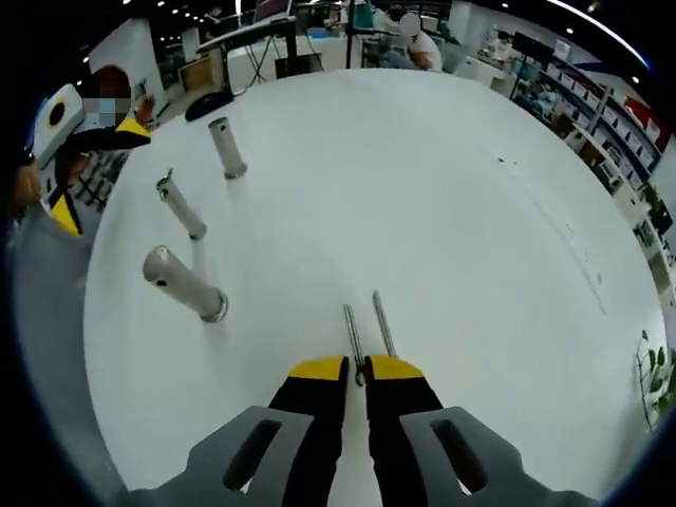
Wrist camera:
How far back from the lens is the surface at column 373, row 130 (centimetres)? No need to be exact.
25 cm
What is the distance between the camera and the surface at column 534, row 269 (centimetres)? No need to be exact.
16 cm
Need the farther of the held cotter pin at column 354, row 340 and the surface at column 204, row 155 from the camera.
the surface at column 204, row 155
The surface at column 318, row 332 and the surface at column 377, row 90: which one is nearer to the camera?
the surface at column 318, row 332
Does the surface at column 247, row 176 appear closer to the camera than the surface at column 172, row 235 in this picture?
nope
